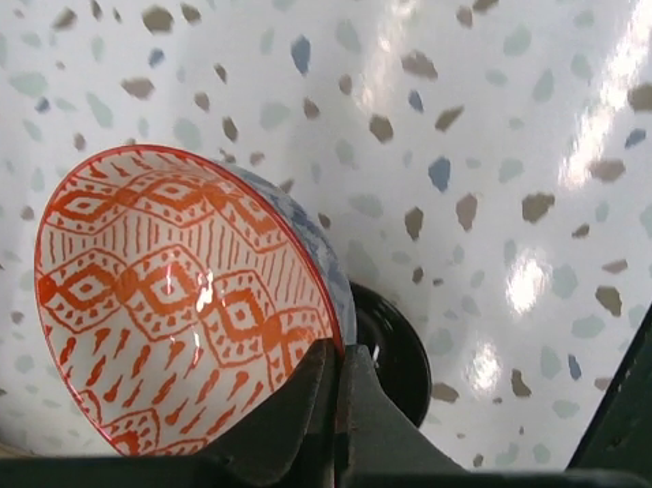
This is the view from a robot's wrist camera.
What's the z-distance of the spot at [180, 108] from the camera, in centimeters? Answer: 32.9 centimeters
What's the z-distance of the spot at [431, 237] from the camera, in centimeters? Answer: 30.7 centimeters
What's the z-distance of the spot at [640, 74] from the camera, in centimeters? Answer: 26.2 centimeters
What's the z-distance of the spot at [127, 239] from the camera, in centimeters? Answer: 17.9 centimeters
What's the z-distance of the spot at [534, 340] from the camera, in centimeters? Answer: 30.5 centimeters
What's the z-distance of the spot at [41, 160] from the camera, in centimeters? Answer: 36.0 centimeters
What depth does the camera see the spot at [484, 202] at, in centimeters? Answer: 29.6 centimeters
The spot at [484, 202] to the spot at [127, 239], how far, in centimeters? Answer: 19.5 centimeters
